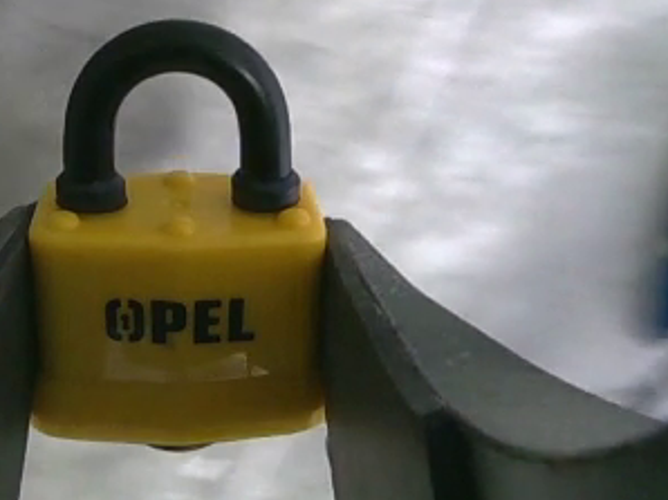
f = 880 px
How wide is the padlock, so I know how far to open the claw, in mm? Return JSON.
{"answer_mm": 42}
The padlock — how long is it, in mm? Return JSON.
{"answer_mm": 62}
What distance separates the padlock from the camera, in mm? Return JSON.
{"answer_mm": 123}
